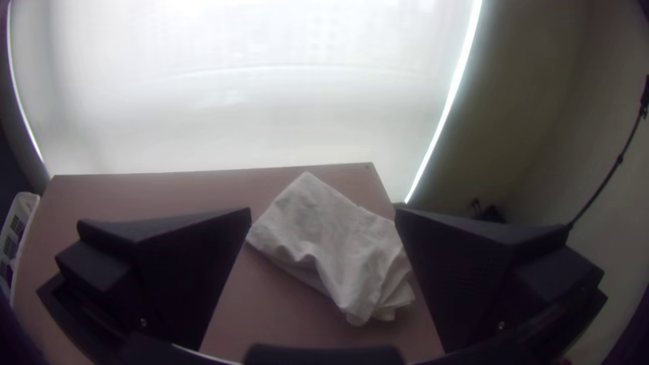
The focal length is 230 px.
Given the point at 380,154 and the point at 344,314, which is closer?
the point at 344,314

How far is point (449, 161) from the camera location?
885mm

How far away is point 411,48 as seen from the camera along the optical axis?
55.9cm

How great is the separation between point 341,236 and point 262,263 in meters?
0.153

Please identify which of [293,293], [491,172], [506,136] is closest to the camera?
[293,293]

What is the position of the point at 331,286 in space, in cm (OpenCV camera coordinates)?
(1.0, 19.9, 31.0)

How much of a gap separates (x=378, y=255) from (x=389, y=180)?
586mm

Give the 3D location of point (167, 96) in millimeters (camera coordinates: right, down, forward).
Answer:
(-433, -160, 520)

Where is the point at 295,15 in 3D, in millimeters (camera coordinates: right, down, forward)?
(-68, -324, 468)

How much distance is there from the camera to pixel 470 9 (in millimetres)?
483

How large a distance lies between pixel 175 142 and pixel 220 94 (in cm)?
23.0

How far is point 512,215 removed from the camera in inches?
46.58

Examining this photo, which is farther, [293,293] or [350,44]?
[350,44]

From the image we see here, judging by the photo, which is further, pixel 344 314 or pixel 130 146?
pixel 130 146

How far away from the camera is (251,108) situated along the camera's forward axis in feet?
1.976

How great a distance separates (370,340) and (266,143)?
579 mm

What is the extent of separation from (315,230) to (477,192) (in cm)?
115.7

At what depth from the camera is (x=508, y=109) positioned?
2.481 ft

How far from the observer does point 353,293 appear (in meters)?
0.300

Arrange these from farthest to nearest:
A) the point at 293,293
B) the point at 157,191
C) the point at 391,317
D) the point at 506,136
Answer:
the point at 506,136, the point at 157,191, the point at 293,293, the point at 391,317

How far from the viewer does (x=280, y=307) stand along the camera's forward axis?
1.050 ft

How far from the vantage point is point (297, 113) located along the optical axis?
64.0 centimetres

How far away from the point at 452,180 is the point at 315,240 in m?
0.878
